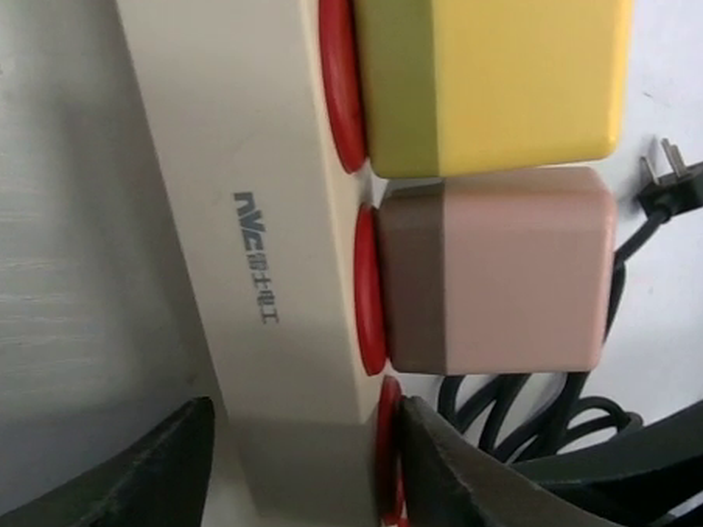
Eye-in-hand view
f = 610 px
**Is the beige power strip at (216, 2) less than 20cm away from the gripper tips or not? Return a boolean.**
True

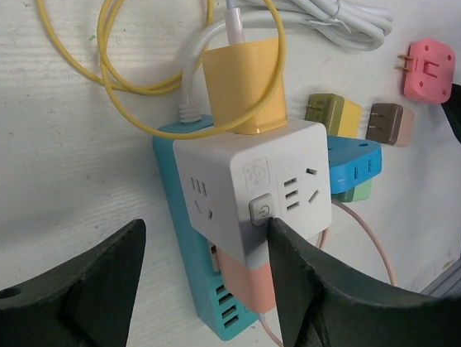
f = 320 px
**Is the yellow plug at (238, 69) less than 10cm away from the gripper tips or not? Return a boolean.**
True

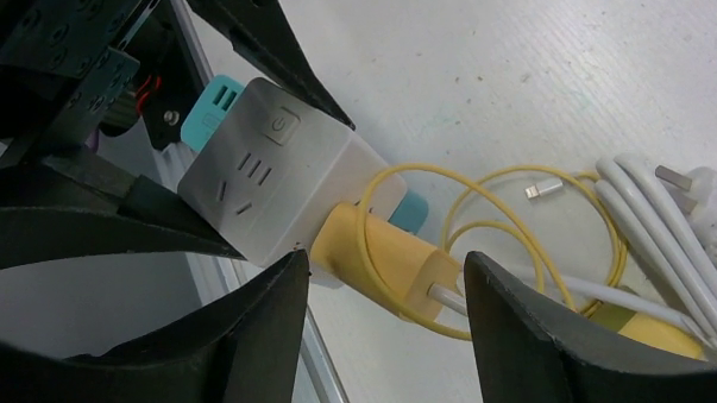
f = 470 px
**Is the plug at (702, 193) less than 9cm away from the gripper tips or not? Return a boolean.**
False

